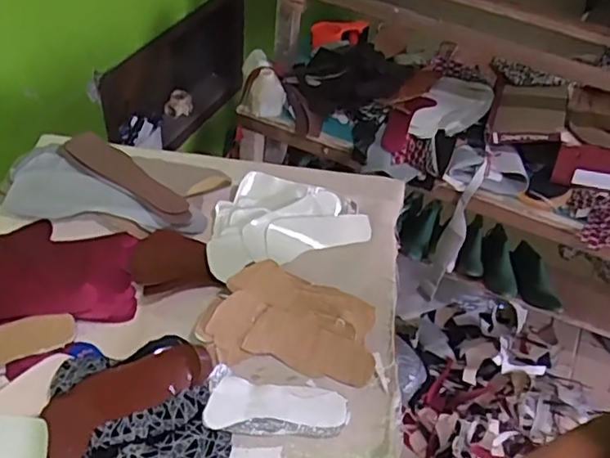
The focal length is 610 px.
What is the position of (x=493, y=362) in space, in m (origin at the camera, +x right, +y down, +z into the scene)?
(0.513, 0.364, 1.656)

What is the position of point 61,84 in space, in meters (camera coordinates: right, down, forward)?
(-0.500, -0.297, 1.252)

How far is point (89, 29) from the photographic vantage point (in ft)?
4.043

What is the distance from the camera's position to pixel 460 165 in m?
1.210

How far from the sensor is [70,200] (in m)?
0.884

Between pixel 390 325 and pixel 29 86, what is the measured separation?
850 millimetres

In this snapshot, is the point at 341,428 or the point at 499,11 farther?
the point at 499,11

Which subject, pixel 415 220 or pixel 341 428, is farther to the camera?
pixel 415 220

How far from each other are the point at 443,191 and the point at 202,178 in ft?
1.732

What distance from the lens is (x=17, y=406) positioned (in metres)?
0.680

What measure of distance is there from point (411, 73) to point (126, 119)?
28.92 inches

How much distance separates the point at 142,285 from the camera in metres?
0.827

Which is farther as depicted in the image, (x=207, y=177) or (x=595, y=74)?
(x=595, y=74)

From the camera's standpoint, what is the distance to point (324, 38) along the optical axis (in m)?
1.484

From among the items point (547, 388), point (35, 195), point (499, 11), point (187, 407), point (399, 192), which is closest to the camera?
point (187, 407)

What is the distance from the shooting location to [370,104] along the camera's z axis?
1268 millimetres

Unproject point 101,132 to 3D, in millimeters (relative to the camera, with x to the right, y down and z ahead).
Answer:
(-469, -224, 1406)

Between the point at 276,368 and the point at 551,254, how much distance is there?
3.735 ft

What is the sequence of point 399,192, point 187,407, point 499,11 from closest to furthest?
1. point 187,407
2. point 399,192
3. point 499,11

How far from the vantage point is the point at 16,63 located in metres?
1.139

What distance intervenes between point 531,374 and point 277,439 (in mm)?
1145

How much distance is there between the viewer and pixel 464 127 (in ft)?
4.095

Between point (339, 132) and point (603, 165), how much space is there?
1.707ft
